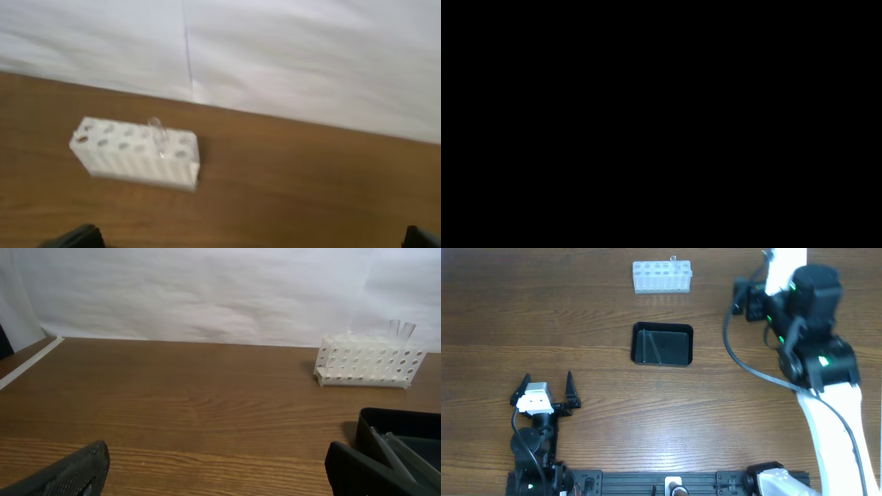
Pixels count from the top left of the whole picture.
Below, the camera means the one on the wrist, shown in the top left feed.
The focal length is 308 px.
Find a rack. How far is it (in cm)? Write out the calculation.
Position in the image: (135, 152)
Edge pixels: (70, 142), (199, 161)
Size in the image = sqrt((199 - 70)^2 + (161 - 142)^2) = 130 px
Actual size: about 19.3 cm
Depth = focal length * actual size / size in the image = 308 * 19.3 / 130 = 45.7 cm
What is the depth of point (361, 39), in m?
0.456
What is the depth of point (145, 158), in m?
0.456
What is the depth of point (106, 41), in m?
0.534
